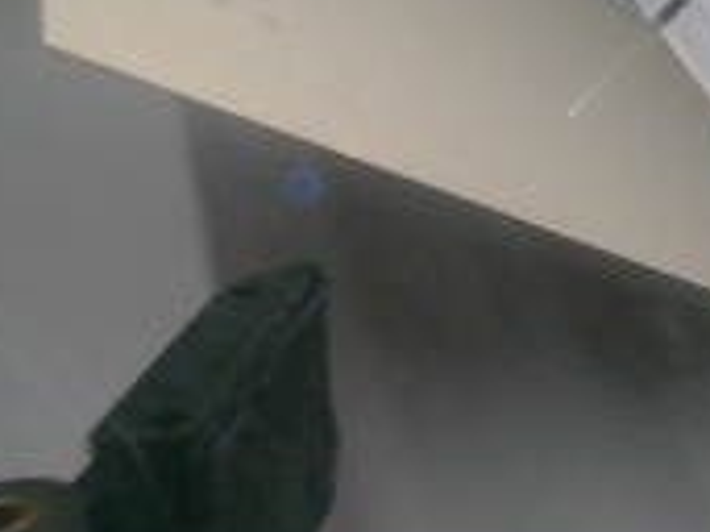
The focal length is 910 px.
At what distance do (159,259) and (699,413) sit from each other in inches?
4.64

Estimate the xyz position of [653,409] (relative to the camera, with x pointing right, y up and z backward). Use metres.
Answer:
(0.064, -0.031, -0.187)

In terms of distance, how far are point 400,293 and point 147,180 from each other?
59 mm

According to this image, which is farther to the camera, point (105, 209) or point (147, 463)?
point (105, 209)

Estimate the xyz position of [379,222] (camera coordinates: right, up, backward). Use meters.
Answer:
(0.006, 0.010, -0.209)

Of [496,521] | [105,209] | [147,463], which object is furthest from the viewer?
[105,209]

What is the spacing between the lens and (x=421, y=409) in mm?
174

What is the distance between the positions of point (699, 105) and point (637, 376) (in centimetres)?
12.7

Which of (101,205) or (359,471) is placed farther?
(101,205)

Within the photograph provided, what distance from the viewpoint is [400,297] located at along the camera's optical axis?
0.638 ft

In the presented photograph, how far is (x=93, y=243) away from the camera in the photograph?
18.7 cm

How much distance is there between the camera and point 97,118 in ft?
0.699

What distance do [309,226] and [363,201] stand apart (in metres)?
0.017

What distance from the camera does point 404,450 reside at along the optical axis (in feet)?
0.548

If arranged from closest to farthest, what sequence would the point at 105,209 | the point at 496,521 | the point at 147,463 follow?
the point at 147,463 < the point at 496,521 < the point at 105,209

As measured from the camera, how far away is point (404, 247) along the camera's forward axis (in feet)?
0.672

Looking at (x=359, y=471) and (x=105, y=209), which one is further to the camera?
(x=105, y=209)

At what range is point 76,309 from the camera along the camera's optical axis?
0.175 meters

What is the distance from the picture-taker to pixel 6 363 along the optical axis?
6.46 inches

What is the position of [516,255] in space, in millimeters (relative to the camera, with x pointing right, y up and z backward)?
(39, 2, -211)

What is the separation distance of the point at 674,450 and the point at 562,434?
0.025 meters

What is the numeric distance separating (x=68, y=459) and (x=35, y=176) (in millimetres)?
67

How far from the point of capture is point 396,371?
179 mm
